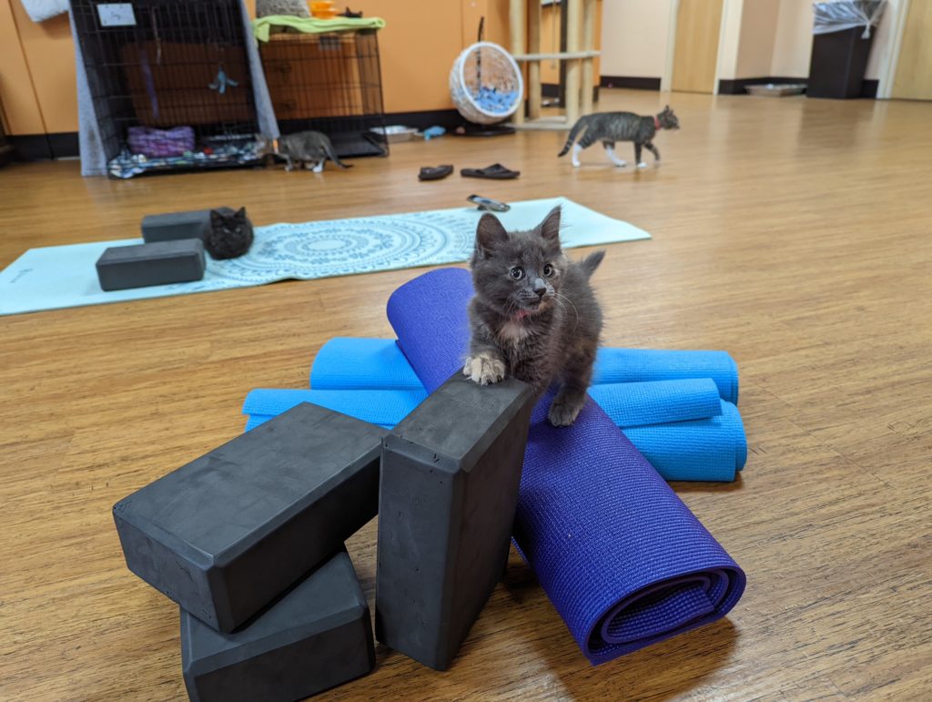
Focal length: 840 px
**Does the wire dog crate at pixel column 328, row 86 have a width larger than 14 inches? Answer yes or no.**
Yes.

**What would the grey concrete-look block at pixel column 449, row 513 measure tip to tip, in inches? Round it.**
~10 inches.

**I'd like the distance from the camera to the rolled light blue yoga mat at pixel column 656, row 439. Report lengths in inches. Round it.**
~40 inches.

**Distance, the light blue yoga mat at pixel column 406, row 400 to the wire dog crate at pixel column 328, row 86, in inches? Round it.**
~117 inches.

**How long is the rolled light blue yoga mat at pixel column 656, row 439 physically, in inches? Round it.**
~24 inches.

